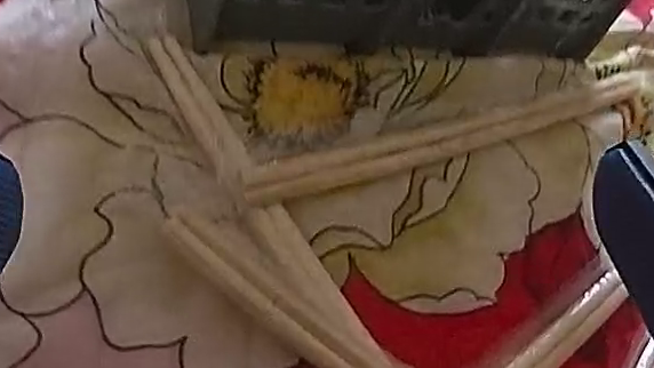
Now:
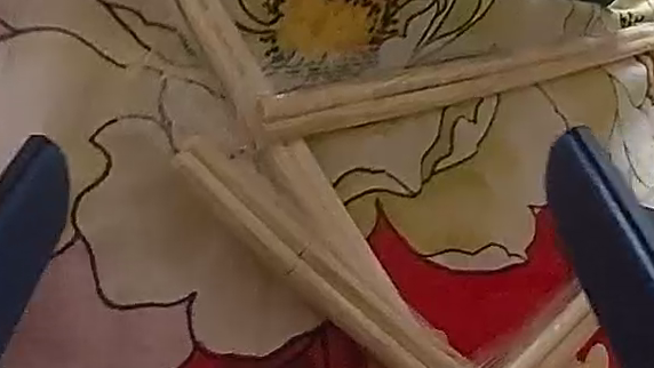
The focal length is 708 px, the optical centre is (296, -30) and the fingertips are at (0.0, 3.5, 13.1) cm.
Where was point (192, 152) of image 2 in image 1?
[179, 218]
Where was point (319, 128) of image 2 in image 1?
[295, 193]
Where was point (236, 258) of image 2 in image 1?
[221, 307]
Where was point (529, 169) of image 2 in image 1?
[500, 219]
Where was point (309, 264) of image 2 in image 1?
[283, 311]
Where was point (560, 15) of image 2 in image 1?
[531, 74]
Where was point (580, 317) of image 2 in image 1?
[548, 350]
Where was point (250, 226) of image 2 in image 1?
[230, 280]
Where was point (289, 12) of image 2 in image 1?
[267, 91]
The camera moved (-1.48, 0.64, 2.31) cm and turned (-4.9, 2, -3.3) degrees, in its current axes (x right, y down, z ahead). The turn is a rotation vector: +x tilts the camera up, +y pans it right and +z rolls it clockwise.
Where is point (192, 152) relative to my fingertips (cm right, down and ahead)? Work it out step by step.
In image 1: (179, 218)
Lens distortion: too large to triangulate
Estimated depth ≈ 13.9 cm
Right of the camera = (x - centre x) * depth / focal length = (192 - 296) * 13.9 / 708 = -2.0 cm
Down from the camera = (y - centre y) * depth / focal length = (152 - (-30)) * 13.9 / 708 = 3.6 cm
From the fingertips = (right, down, depth) - fingertips = (-2.0, 3.6, 13.9) - (0.0, 3.5, 13.1) = (-2.0, 0.1, 0.8) cm
Between the fingers? maybe
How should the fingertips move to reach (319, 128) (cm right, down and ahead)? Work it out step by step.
In image 1: (295, 193)
Lens distortion: small
Corrected for the turn = (295, 193) rotated by (4.9, -2, 3.3) degrees = (260, 127)
Shift in x = 260 - 319 = -59 px
Pixels from centre = 260 - 296 = -36 px
Depth = (focal length * move right - pixels from centre * move ahead) / shift = (708 * (-1.48) - (-36) * 2.31) / (-59) = (-1047.84 - (-83.16)) / (-59) = -964.68 / (-59) = 16.4 cm
Right of the camera = (x - centre x) * depth / focal length = (319 - 296) * 16.4 / 708 = 0.5 cm
Down from the camera = (y - centre y) * depth / focal length = (128 - (-30)) * 16.4 / 708 = 3.7 cm
From the fingertips = (right, down, depth) - fingertips = (0.5, 3.7, 16.4) - (0.0, 3.5, 13.1) = (0.5, 0.2, 3.3) cm
Between the fingers? no
